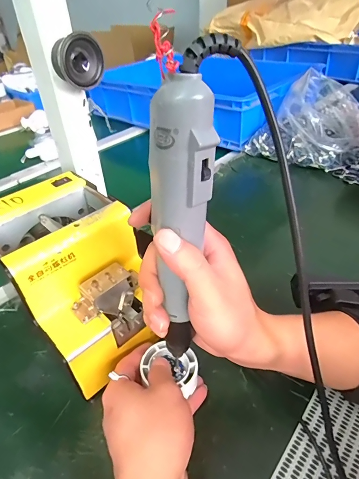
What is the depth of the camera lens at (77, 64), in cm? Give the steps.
Opposite edges: (81, 31), (81, 89)
Real span ≈ 6.4 cm
Span in the image = 89 - 31 = 58 px
Focal length ≈ 320 px
Distance from the camera = focal length * real span / span in the image = 320 * 6.4 / 58 = 35.3 cm
